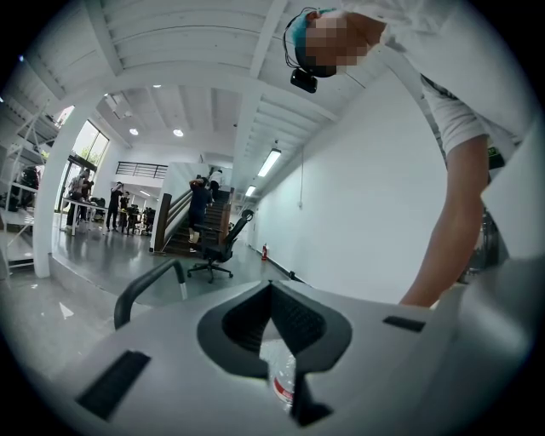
Query: Let me know the depth of the spot at 153,242. Report lengths in m.
Result: 2.08 m.
Query: What distance separates the spot at 153,242 from the spot at 216,223 (m)?
Result: 2.13 m.
Query: How much distance separates the camera from the spot at 255,168 (m)?
Result: 3.43 m.
Query: how far the spot at 200,111 from the spot at 255,168
Report lengths in m.
Result: 4.15 m.
Query: Along the optical axis, what's the offset from the spot at 349,126 to the spot at 287,227 (m)?
Result: 1.30 m.
Query: Please tell me whether the spot at 312,239 or the spot at 216,223 is farther from the camera.
Result: The spot at 216,223.
